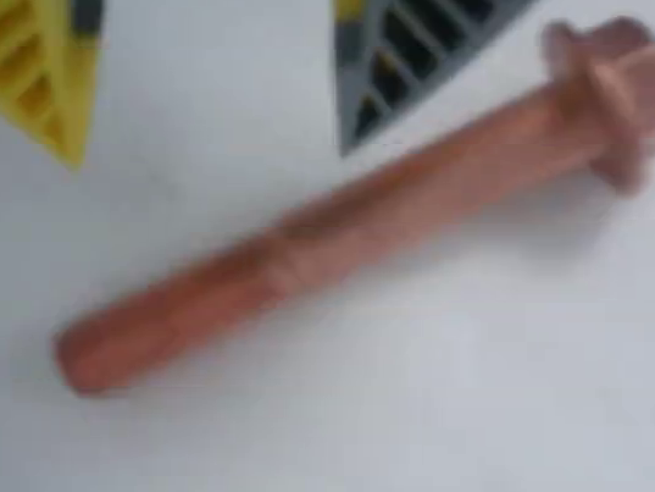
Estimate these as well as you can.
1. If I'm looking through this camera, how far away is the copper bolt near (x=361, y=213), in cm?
12.5
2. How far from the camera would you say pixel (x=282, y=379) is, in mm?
156
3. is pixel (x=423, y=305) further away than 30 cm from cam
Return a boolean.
false
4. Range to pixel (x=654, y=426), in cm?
17.4
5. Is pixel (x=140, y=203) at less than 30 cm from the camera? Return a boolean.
true
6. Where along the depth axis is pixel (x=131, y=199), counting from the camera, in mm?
141
